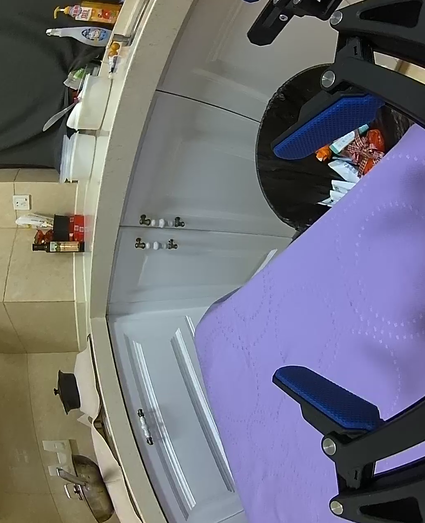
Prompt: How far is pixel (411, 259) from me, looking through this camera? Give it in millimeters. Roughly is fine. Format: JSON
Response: {"result_mm": 165}

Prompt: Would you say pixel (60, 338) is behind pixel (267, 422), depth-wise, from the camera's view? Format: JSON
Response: {"result": true}

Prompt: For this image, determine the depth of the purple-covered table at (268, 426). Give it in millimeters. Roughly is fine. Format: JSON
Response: {"result_mm": 303}

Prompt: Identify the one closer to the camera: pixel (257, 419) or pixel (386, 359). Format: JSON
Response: {"result": "pixel (386, 359)"}

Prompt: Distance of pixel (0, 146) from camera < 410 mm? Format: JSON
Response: {"result": false}

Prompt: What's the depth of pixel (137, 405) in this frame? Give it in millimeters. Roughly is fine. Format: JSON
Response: {"result_mm": 673}

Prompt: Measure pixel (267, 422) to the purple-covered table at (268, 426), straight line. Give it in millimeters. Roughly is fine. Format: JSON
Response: {"result_mm": 7}

